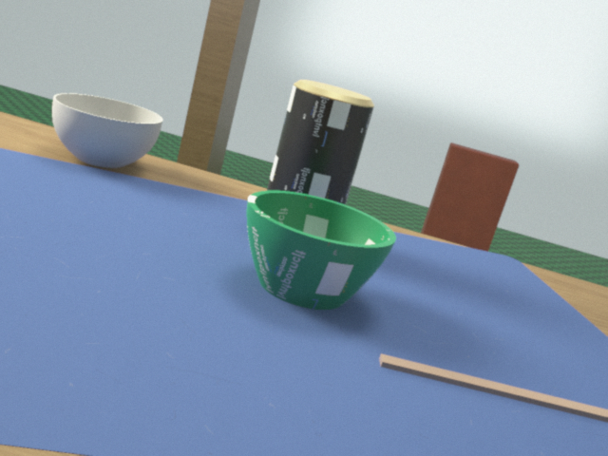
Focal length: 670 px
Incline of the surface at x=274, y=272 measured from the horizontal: 65°
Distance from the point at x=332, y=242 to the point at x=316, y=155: 14 centimetres
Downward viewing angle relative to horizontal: 17°
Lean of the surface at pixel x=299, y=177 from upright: 0°
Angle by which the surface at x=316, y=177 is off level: 90°
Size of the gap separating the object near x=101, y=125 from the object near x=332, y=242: 17 centimetres
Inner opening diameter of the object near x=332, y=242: 9 centimetres
